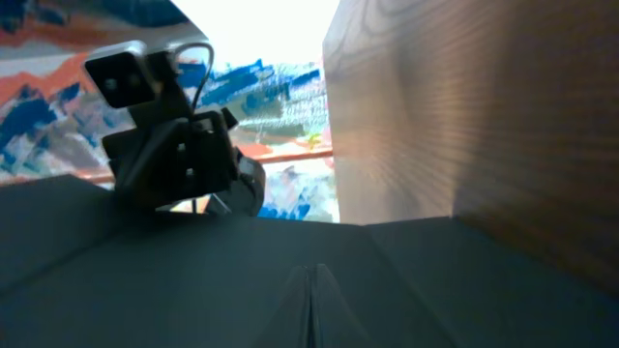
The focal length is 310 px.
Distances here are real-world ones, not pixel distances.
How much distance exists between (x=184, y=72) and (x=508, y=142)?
1.202 meters

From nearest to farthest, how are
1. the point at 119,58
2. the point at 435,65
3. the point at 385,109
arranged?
1. the point at 119,58
2. the point at 435,65
3. the point at 385,109

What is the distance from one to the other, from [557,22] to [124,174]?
0.846ft

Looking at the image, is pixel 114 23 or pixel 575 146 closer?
pixel 575 146

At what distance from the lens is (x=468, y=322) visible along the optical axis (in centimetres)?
13.6

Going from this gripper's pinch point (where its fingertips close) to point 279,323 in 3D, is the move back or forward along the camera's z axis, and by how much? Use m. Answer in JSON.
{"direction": "back", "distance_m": 0.034}

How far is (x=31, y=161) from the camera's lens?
48.38 inches

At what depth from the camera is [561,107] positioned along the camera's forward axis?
0.501ft

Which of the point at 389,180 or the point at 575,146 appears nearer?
the point at 575,146

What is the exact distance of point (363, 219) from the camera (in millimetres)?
666

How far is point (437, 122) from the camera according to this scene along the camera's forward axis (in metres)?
0.283

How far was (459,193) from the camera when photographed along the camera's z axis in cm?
26.0

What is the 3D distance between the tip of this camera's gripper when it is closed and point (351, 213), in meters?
0.731

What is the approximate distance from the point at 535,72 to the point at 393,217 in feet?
1.027

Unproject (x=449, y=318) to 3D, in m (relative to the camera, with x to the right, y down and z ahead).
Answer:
(0.064, 0.065, 0.140)

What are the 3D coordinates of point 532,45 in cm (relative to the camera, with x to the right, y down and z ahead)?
(12.0, -6.7, 16.5)

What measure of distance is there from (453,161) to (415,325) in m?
0.168

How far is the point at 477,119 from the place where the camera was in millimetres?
223

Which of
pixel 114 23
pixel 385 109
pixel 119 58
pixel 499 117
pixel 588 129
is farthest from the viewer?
pixel 114 23

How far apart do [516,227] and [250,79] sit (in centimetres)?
117.3

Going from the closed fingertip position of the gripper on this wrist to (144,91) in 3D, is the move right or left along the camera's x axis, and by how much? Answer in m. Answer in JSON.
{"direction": "left", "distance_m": 0.127}

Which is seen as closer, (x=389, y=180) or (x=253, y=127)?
(x=389, y=180)

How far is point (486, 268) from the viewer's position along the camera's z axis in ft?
0.598

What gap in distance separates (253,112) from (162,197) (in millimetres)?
1069

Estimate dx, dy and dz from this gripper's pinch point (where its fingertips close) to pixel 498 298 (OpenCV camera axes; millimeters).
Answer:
(93, 26, 56)

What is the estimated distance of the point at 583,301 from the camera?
143mm

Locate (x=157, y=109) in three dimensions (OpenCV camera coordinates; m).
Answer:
(-0.123, -0.052, 0.257)
